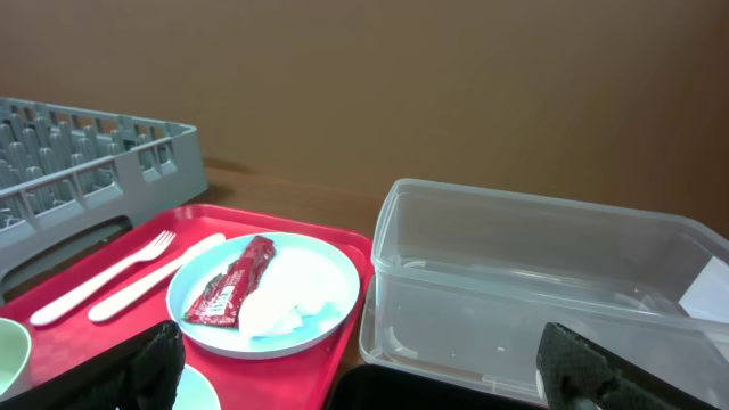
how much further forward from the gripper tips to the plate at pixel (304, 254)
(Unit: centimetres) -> 29.6 centimetres
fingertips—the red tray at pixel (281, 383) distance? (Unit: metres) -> 0.226 metres
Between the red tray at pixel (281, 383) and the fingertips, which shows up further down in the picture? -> The red tray at pixel (281, 383)
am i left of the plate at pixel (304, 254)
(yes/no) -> No
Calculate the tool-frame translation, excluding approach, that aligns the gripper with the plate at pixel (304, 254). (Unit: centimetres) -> Left by 6.8 centimetres, down by 16.2 centimetres
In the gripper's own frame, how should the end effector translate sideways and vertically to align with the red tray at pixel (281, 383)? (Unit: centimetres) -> Left by 6.2 centimetres, down by 17.5 centimetres
